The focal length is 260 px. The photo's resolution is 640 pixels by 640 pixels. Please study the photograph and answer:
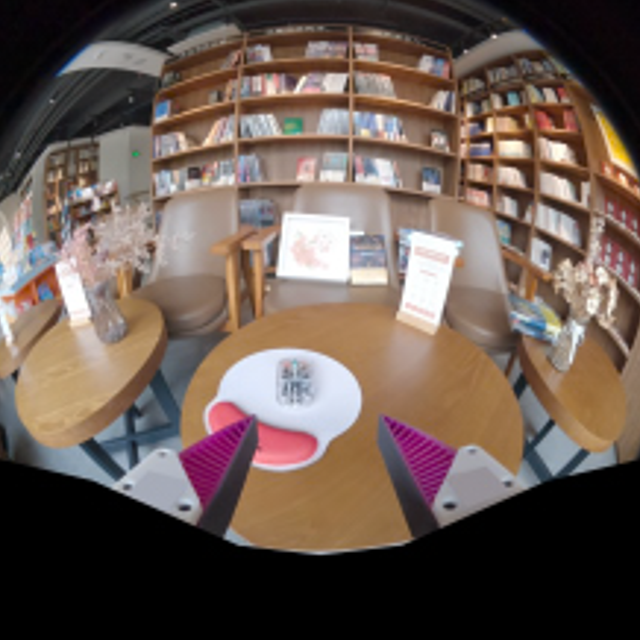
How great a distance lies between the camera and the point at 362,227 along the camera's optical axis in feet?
3.619

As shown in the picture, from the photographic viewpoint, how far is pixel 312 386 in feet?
1.342

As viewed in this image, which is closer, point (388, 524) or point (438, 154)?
point (388, 524)

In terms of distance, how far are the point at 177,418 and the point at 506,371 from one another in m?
1.587

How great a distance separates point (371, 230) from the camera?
1.103 m

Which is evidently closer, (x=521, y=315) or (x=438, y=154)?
(x=521, y=315)

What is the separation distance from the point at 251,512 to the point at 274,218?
6.931ft

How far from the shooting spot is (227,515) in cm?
7.9

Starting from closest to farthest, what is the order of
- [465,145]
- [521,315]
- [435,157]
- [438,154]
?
[521,315]
[438,154]
[435,157]
[465,145]

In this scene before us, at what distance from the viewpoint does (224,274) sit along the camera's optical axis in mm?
1164

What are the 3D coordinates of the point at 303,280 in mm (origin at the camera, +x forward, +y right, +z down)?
(1064, -67, -166)

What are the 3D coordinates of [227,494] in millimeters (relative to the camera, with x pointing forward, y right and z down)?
(84, -39, 74)

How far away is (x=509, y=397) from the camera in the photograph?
1.251 feet

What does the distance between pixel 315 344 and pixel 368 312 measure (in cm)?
19.1

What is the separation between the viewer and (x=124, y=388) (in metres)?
0.364

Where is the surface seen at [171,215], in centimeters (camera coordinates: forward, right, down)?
(108.6, -76.5, -54.0)

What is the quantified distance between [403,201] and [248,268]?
60.95 inches

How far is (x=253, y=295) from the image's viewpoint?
1361mm

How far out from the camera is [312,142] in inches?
71.18

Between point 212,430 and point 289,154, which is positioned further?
point 289,154

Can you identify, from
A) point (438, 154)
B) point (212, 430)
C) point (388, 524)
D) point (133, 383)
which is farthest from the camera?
point (438, 154)

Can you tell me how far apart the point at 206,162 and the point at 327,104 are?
46.90 inches

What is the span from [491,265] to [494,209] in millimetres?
2120
